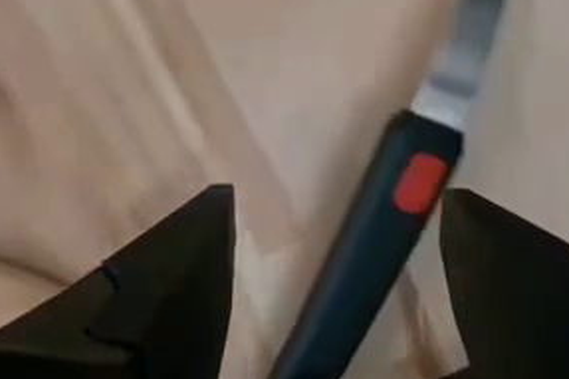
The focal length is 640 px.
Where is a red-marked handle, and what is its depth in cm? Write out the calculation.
Location: (363, 268)
Edges: (327, 255), (390, 285)
Apparent size = sqrt((390 - 327)^2 + (285 - 255)^2) = 70 px
Real size ≈ 2.2 cm
Depth = focal length * real size / apparent size = 640 * 2.2 / 70 = 20.1 cm
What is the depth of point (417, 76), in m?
0.208
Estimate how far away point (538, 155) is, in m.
0.224
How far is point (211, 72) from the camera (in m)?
0.195
